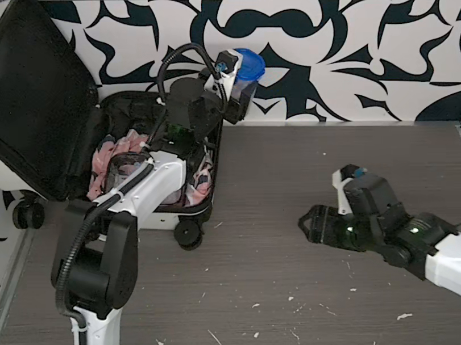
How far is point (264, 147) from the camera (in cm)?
124.7
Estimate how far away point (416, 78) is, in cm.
120.5
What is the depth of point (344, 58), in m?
1.132
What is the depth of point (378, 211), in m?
0.622
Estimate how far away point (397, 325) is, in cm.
87.9
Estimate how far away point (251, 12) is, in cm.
103.1
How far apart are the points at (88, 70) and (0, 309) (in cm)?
61.2
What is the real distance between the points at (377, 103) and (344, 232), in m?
0.650
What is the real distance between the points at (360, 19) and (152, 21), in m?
0.504
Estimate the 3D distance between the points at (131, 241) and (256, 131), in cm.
75.5
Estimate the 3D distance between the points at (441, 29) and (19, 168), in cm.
101.3
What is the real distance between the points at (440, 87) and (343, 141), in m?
0.307
